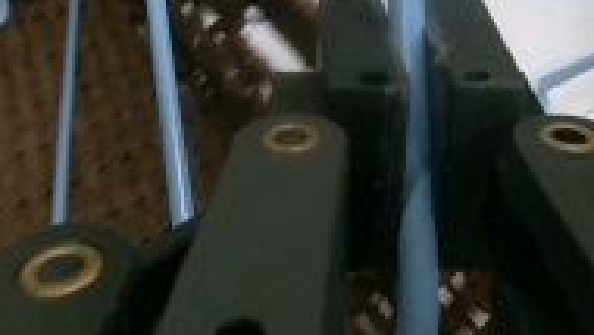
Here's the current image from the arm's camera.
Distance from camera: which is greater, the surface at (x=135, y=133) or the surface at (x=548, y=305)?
surface at (x=135, y=133)

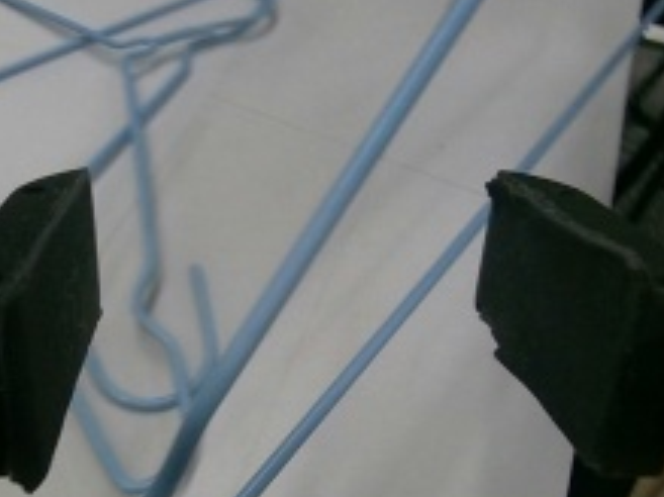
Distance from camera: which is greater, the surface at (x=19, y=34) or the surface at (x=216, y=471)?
surface at (x=19, y=34)

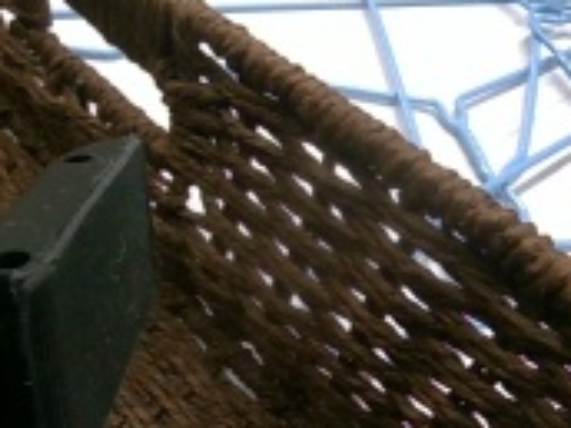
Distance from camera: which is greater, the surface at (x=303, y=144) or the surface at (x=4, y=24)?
surface at (x=4, y=24)

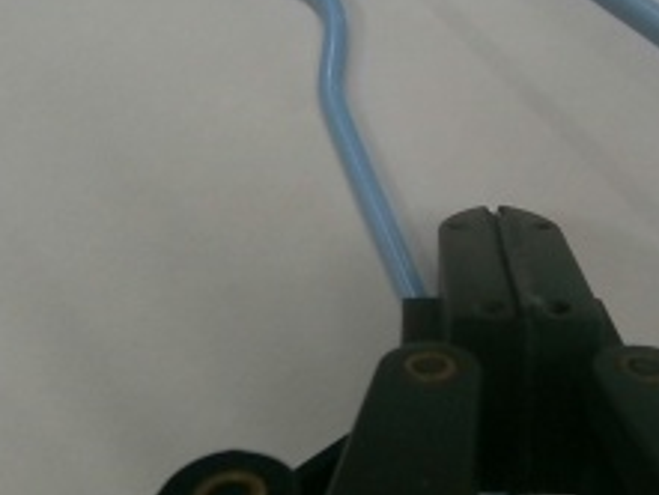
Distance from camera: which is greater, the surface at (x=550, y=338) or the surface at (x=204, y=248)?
surface at (x=204, y=248)

